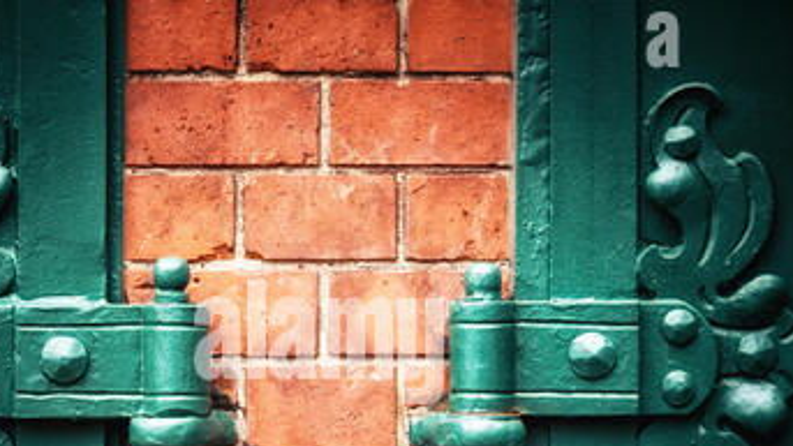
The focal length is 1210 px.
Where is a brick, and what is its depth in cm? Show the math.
Position in the image: (248, 308)
Endpoints: (126, 280), (317, 324)
Span in pixels = √((317 - 126)² + (324 - 280)²) = 196 px
True span ≈ 17.2 cm
Depth = focal length · true span / span in pixels = 1210 · 17.2 / 196 = 106.2 cm
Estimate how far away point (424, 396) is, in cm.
105.6
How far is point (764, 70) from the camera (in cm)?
106.9
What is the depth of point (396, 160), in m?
1.055
